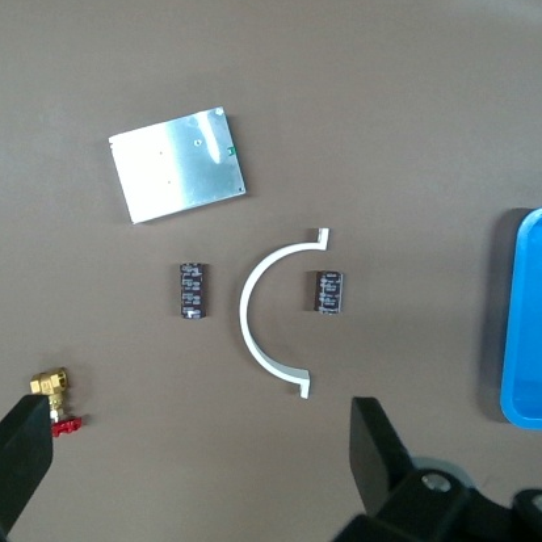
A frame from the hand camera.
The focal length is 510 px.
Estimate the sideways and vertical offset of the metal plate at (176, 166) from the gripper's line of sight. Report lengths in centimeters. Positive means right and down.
[-5.2, -10.0]
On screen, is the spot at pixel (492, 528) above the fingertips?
no
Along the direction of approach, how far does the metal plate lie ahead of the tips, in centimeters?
40.5
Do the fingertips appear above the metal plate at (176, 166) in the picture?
no
